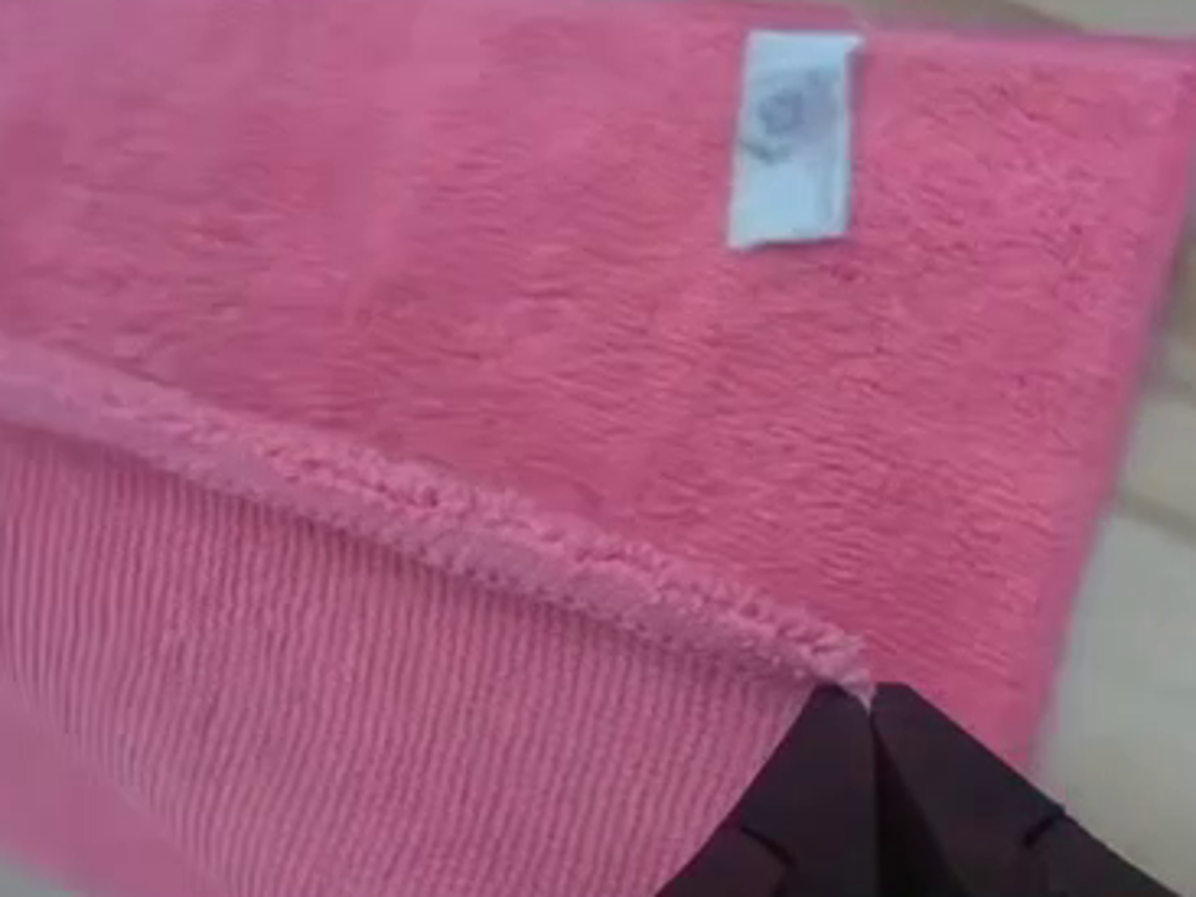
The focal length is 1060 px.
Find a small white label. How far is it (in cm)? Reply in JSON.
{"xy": [793, 83], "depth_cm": 18.1}
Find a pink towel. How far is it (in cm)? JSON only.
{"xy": [496, 552], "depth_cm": 15.9}
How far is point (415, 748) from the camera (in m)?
0.162
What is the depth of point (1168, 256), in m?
0.159
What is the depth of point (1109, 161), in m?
0.165
